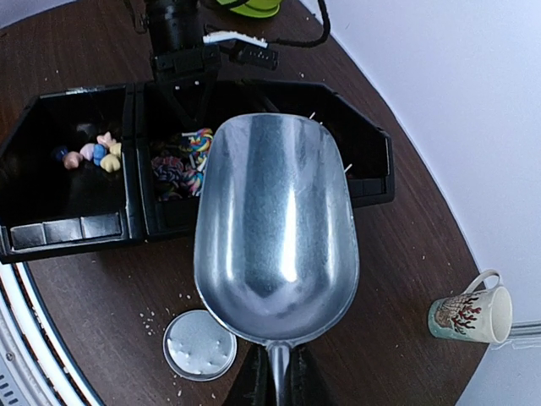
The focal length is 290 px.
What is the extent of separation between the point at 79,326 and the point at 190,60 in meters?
0.312

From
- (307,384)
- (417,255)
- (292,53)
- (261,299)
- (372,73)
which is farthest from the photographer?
(372,73)

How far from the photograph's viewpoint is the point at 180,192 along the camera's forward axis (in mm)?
280

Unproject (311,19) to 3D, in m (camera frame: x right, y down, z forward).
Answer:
(0.088, -0.437, 0.595)

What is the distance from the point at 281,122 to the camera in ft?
0.426

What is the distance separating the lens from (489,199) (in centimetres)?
49.0

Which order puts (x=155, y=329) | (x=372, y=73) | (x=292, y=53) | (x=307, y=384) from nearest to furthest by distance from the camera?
(x=307, y=384), (x=155, y=329), (x=292, y=53), (x=372, y=73)

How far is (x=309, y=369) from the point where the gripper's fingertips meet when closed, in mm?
23

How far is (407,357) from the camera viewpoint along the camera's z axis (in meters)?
0.402

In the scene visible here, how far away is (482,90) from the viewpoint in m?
0.415

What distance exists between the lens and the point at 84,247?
172 millimetres

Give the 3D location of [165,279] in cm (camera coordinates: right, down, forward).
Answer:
(-12.9, 9.3, 31.3)

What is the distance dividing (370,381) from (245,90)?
445 millimetres

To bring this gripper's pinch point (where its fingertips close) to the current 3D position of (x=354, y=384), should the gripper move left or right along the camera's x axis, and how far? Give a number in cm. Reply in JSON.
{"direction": "right", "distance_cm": 11.7}

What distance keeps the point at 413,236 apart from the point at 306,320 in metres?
0.469

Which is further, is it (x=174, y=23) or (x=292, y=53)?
(x=292, y=53)

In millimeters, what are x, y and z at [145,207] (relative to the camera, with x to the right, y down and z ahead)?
(-92, 5, 190)

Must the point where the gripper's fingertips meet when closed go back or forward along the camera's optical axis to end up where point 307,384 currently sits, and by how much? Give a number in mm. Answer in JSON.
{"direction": "back", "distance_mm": 28}

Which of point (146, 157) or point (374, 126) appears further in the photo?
point (374, 126)

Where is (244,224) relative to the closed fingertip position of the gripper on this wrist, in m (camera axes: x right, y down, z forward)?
(-0.013, -0.046, 0.016)

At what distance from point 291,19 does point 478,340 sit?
735 mm

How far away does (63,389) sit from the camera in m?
0.218

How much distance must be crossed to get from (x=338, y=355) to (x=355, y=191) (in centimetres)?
24.8

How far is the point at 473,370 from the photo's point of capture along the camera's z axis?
1.489 feet

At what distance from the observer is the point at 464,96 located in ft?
1.477

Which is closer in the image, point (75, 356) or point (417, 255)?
point (75, 356)

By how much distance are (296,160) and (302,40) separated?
542mm
